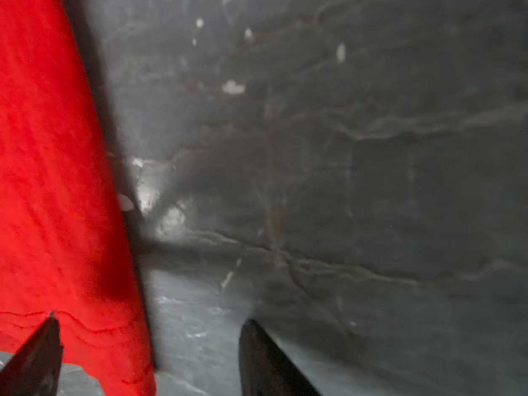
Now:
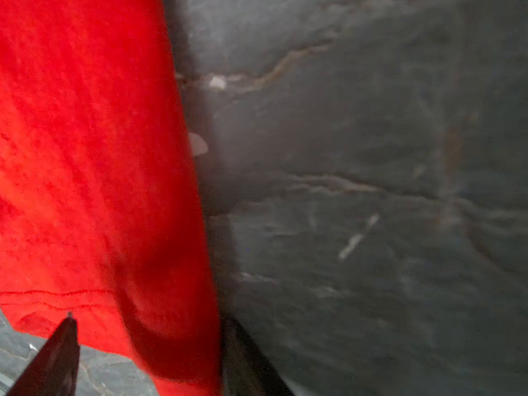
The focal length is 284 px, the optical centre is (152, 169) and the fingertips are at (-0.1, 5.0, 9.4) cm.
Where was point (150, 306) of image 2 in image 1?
[98, 324]
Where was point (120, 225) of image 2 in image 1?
[70, 261]
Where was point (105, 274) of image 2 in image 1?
[60, 298]
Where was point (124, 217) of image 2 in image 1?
[73, 254]
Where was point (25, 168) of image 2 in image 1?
out of view
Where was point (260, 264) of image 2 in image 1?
[173, 291]
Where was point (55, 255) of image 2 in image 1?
[19, 283]
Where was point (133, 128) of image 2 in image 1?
[79, 190]
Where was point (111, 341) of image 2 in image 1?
[67, 353]
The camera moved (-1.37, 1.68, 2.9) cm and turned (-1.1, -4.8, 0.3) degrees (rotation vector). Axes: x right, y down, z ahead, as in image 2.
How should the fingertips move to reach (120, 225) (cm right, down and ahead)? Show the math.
Match in image 1: (70, 261)
Lens distortion: small, but non-square pixels can throw off triangulation
Depth: about 9.0 cm
Right of the camera = (x - centre x) * depth / focal length = (120 - 152) * 9.0 / 284 = -1.0 cm
Down from the camera = (y - centre y) * depth / focal length = (225 - 169) * 9.0 / 284 = 1.8 cm
From the fingertips = (right, down, depth) - fingertips = (-1.0, 1.8, 9.0) - (-0.1, 5.0, 9.4) = (-0.9, -3.2, -0.4) cm
Between the fingers? no
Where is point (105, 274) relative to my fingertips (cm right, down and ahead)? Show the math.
Match in image 1: (60, 298)
Lens distortion: small
With the camera's turn undone = (60, 298) rotated by (1.1, 4.8, -0.3) degrees = (87, 289)
Disparity in x = 87 - 105 = -18 px
Pixels from centre = 87 - 152 = -65 px
Depth = (focal length * move right - pixels from centre * move ahead) / disparity = (284 * (-1.37) - (-65) * 2.9) / (-18) = (-389.08 - (-188.5)) / (-18) = -200.58 / (-18) = 11.1 cm
Right of the camera: about -1.8 cm
Down from the camera: about 3.9 cm
From the fingertips = (right, down, depth) - fingertips = (-1.8, 3.9, 11.1) - (-0.1, 5.0, 9.4) = (-1.7, -1.1, 1.7) cm
Between the fingers? no
